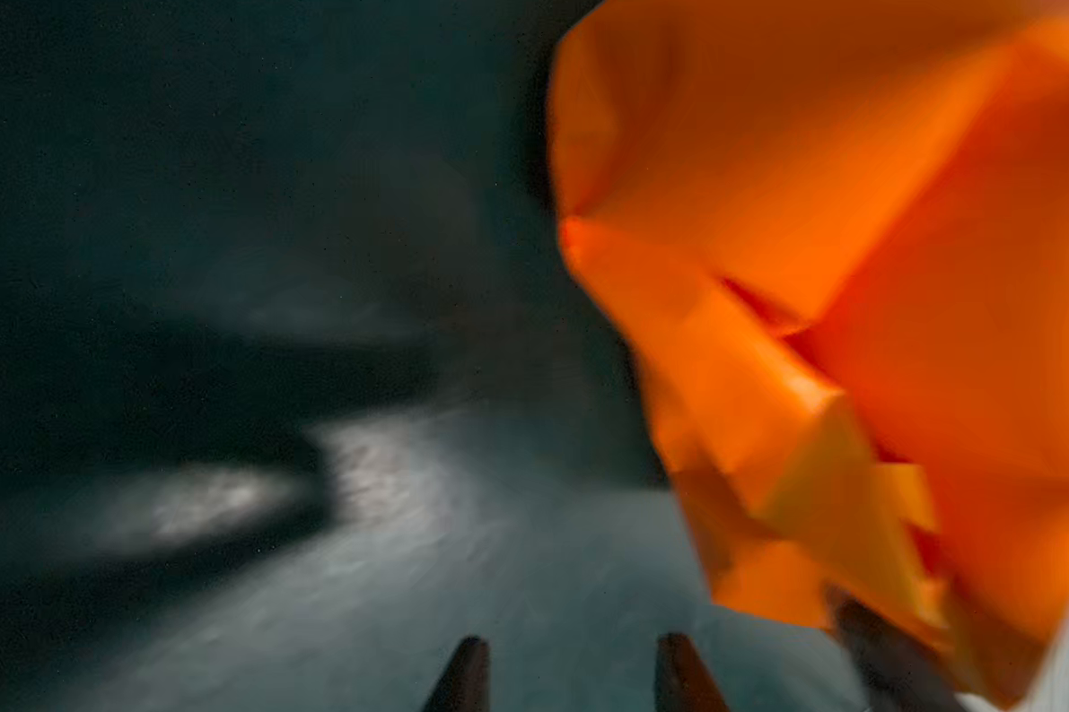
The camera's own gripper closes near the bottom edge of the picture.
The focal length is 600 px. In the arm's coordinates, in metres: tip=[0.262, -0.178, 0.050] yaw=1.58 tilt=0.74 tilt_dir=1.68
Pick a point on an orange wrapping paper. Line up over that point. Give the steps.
Orange wrapping paper: at (932, 104)
Spot straight below the gripper: (445, 547)
Offset right in the picture ≈ 0.040 m
Offset up in the picture ≈ 0.080 m
Picture right, in the arm's axes = (cos(yaw), sin(yaw)) = (cos(1.58), sin(1.58)) = (-0.009, 1.000)
Picture up, in the arm's axes = (-sin(yaw), cos(yaw)) = (-1.000, -0.009)
Move = offset right × picture right + offset up × picture up = 0.040 × (-0.009, 1.000) + 0.080 × (-1.000, -0.009) = (-0.080, 0.039) m
New position = tip + move = (0.262, -0.178) + (-0.080, 0.039) = (0.182, -0.139) m
Length of the move = √((-0.080)² + 0.039²) = 0.089 m
Already lined up (within 0.02 m)? 0.089 ≥ 0.02, so no
